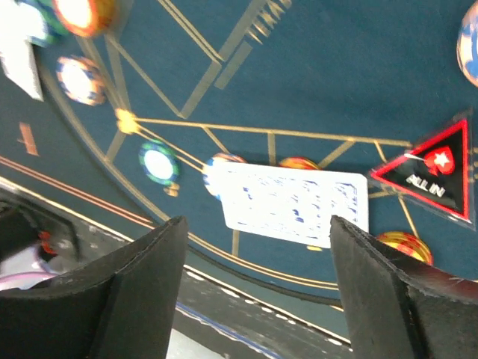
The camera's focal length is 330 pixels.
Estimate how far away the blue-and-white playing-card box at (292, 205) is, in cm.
25.9
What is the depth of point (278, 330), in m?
0.326
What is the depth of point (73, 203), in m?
0.421
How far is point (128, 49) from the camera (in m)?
0.263
